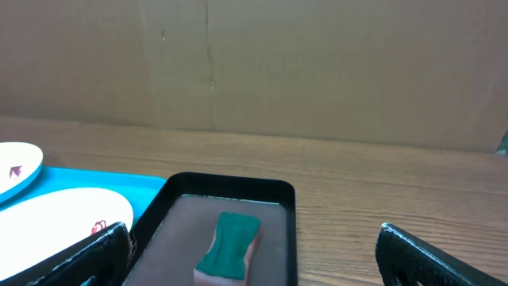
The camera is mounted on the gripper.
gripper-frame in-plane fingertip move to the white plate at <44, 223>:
left by 27.6 centimetres / down by 16.8 centimetres
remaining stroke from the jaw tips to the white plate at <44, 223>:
18.9 centimetres
